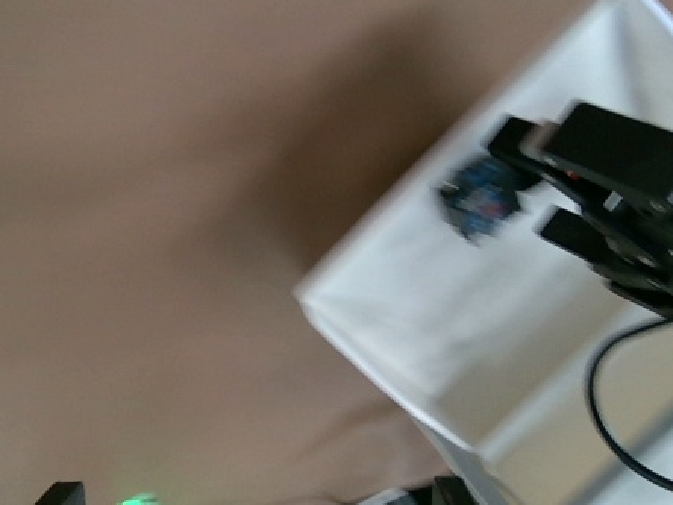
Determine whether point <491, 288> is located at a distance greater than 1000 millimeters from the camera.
No

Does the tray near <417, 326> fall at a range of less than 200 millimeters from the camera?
No

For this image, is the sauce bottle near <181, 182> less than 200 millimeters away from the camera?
Not in this picture

